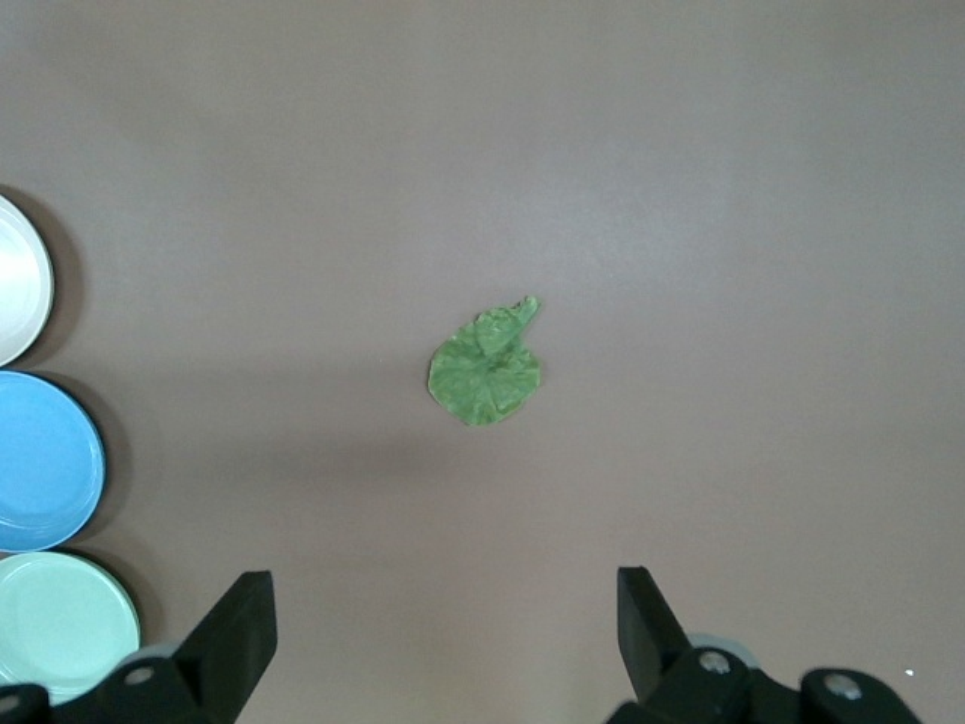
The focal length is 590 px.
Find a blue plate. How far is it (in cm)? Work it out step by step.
Position in the image: (52, 448)
Edges: (52, 385), (52, 546)
Apparent span = 546 - 385 = 161 px
Actual span ≈ 17.9 cm
Distance = focal length × actual span / apparent span = 590 × 17.9 / 161 = 65.6 cm
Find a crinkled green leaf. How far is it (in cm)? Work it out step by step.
Position in the image: (484, 373)
Edges: (466, 326), (526, 397)
Apparent span = √((526 - 466)² + (397 - 326)²) = 93 px
Actual span ≈ 9.8 cm
Distance = focal length × actual span / apparent span = 590 × 9.8 / 93 = 62.2 cm
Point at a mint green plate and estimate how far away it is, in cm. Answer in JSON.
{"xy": [68, 617], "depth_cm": 64.5}
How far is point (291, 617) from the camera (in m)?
0.665
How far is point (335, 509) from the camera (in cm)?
64.6
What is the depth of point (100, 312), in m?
0.622
